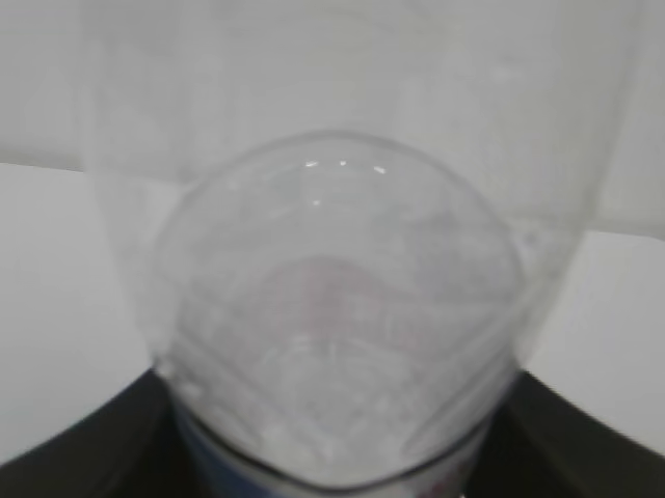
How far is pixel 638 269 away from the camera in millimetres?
371

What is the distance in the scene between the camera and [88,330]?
30.6cm

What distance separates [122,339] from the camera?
30.2 cm

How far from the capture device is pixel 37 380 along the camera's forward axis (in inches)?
11.02

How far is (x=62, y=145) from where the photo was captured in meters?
0.410

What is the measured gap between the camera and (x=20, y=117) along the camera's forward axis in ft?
1.296

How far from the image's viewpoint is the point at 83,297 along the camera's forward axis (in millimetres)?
325

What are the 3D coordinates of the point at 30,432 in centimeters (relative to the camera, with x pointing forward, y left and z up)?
(25.8, 15.3, -10.1)

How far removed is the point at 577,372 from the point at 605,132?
0.163 meters

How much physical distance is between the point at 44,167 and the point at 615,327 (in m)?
0.447

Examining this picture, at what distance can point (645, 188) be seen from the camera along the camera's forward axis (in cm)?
37.8

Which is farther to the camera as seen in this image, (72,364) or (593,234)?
(593,234)

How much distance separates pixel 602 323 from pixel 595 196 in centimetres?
9.9

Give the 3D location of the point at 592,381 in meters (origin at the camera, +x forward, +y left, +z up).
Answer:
(0.298, -0.149, -0.087)

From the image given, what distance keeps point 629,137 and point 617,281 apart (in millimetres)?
100

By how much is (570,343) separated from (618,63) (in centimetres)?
17.8

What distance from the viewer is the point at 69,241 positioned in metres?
0.362

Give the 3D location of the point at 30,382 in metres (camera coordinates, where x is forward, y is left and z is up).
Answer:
(0.279, 0.165, -0.082)
